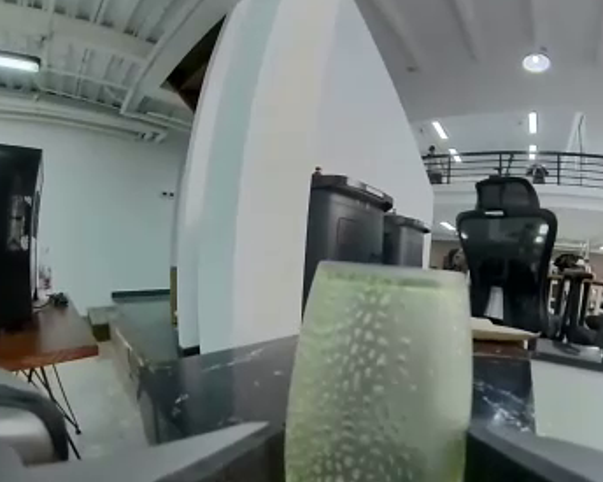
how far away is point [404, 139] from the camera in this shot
3.195 m, roughly.

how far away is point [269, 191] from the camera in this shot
0.715 m, roughly.

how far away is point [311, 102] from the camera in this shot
0.807 m, roughly.

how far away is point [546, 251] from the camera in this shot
0.820 m, roughly.

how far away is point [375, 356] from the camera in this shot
0.080 m, roughly.

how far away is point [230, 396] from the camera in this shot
0.168 m, roughly.

